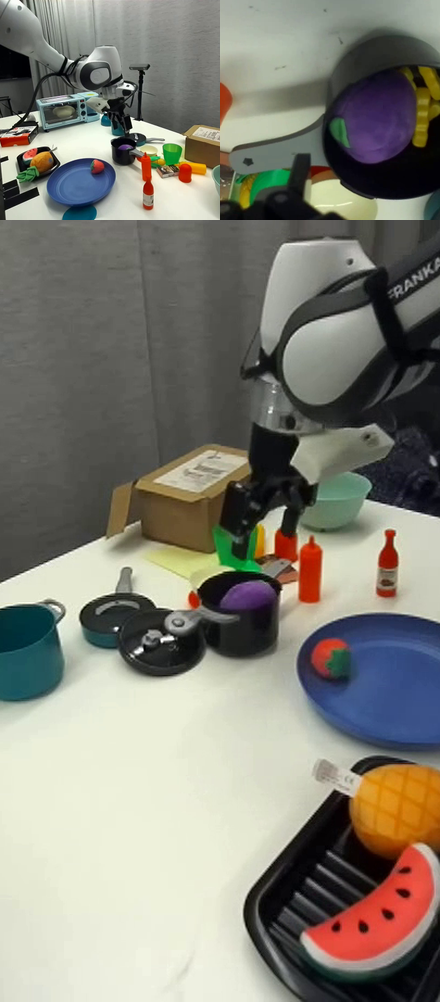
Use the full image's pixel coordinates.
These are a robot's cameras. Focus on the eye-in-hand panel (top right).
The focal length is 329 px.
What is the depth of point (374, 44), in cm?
25.1
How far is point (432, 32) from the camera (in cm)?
27.9
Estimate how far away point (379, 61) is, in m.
0.214
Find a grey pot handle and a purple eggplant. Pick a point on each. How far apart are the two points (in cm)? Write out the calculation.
Grey pot handle: pixel (282, 152), depth ≈ 24.1 cm
Purple eggplant: pixel (379, 116), depth ≈ 22.6 cm
Offset in the image plane ≈ 7.3 cm
Depth offset = 24.1 − 22.6 = 1.5 cm
Straight-line distance = √(offset in the image plane² + depth offset²) = √(7.3² + 1.5²) = 7.5 cm
